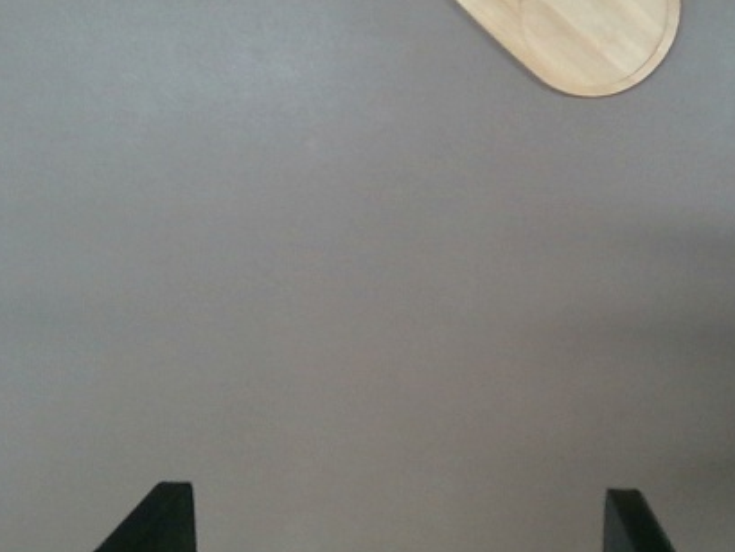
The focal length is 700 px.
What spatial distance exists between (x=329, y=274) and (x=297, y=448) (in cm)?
16.7

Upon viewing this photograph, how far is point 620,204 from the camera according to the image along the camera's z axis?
569 mm

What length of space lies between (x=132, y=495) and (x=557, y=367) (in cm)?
41.4

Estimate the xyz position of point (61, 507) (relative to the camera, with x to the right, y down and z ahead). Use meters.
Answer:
(-0.286, 0.219, 0.694)

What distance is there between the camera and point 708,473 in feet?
1.995

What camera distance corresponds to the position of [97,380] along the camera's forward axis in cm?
66.2

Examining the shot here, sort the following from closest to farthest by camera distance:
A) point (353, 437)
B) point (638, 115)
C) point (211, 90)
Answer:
1. point (638, 115)
2. point (211, 90)
3. point (353, 437)

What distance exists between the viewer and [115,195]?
0.623 metres

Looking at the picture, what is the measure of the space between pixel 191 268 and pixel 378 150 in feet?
0.638

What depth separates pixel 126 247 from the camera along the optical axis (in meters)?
0.632

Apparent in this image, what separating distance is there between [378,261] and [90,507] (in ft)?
1.197

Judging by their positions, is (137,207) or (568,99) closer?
(568,99)

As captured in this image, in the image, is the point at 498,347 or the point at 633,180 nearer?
the point at 633,180

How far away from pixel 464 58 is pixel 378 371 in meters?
0.279

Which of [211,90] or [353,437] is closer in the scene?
[211,90]

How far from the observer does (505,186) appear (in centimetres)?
57.8

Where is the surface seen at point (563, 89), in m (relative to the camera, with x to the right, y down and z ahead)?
(0.159, -0.152, 0.550)

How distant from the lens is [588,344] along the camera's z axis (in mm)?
597

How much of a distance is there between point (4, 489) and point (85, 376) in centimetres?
14.4

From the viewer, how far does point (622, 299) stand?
58.5 cm

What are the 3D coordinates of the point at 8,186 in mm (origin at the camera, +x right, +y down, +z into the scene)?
(-308, -78, 633)

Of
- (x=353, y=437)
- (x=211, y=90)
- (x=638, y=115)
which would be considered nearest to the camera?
(x=638, y=115)

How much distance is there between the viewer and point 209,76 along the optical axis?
0.591 metres
